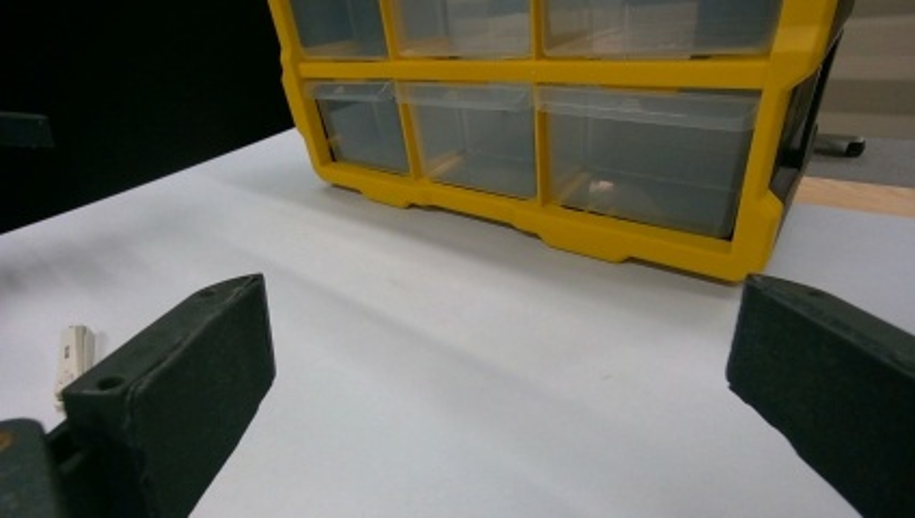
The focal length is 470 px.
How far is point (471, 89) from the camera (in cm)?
30.5
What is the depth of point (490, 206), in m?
0.345
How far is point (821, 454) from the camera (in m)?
0.073
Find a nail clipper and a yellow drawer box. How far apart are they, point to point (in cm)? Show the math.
Nail clipper: pixel (76, 359), depth ≈ 27.2 cm
Yellow drawer box: pixel (540, 119), depth ≈ 28.9 cm
Gap in the image plane ≈ 31.0 cm
Depth gap = 28.9 - 27.2 = 1.7 cm
Distance = √(gap in the image plane² + depth gap²) = √(31.0² + 1.7²) = 31.0 cm
